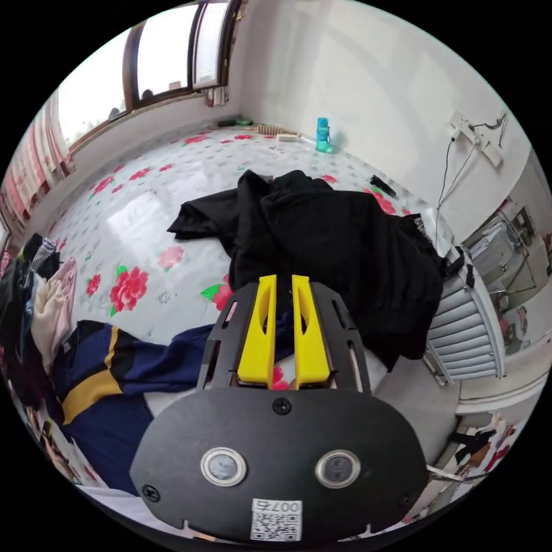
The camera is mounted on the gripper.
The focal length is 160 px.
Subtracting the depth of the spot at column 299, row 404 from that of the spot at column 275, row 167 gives 81.7 centimetres.
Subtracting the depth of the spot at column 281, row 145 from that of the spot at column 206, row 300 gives -65.2 centimetres.
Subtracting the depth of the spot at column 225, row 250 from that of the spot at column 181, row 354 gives -17.1 centimetres.
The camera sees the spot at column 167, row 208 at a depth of 61.1 centimetres.
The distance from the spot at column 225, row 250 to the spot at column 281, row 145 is 116.9 centimetres.
